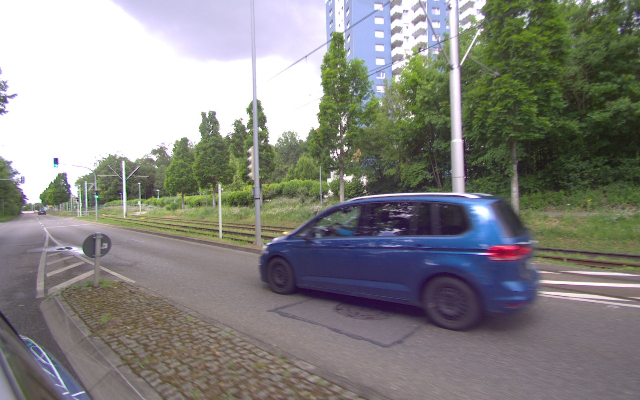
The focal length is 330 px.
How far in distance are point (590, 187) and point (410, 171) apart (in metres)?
9.26

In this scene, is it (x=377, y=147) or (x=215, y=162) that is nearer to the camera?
(x=377, y=147)

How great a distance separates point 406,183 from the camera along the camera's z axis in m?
22.2

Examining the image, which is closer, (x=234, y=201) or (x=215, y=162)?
(x=215, y=162)

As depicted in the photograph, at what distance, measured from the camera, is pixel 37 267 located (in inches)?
361

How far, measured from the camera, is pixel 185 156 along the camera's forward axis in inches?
1718

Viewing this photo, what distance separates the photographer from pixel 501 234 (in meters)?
3.70

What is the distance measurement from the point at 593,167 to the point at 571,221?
16.5 meters

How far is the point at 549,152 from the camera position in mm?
19381

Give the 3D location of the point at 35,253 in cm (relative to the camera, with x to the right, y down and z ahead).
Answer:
(-1052, 201, 1250)

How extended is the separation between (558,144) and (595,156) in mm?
1658

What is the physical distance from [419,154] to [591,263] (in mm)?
20087

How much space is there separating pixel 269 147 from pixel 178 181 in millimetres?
18747

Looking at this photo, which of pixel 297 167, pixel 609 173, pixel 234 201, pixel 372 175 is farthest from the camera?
pixel 297 167

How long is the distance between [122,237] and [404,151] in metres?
19.4

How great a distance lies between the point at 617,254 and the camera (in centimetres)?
311

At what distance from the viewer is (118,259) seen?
402 inches

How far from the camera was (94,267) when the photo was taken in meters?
8.73

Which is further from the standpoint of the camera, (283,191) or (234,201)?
(234,201)

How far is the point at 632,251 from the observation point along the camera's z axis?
3.05 meters

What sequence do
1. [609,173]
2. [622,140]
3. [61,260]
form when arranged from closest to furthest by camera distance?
[61,260] < [609,173] < [622,140]

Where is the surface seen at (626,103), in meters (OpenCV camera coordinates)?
(12.36, -3.67, 13.18)

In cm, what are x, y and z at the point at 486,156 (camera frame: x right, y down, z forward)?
(982, -236, 1905)
